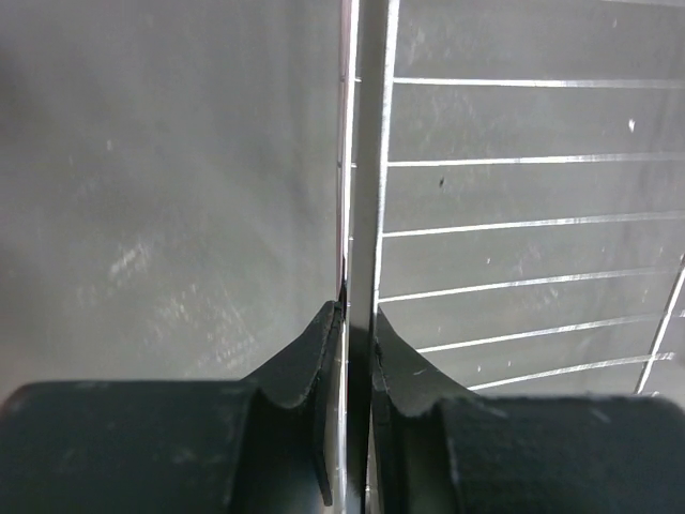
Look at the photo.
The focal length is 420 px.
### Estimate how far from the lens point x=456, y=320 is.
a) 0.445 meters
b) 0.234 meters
b

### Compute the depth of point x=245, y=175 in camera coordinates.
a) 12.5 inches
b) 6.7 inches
b

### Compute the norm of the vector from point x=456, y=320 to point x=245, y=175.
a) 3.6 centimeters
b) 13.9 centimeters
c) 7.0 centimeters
b

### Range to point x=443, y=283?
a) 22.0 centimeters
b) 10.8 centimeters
a

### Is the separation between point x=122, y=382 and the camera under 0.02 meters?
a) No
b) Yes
a

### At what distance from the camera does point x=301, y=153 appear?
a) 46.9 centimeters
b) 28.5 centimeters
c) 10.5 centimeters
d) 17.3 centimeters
d

